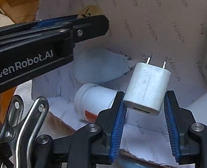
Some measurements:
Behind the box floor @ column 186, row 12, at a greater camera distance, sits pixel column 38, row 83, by 8.5 centimeters.
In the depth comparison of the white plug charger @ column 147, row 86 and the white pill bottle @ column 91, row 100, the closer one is the white plug charger.
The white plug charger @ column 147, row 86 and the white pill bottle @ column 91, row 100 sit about 6.8 centimeters from each other.
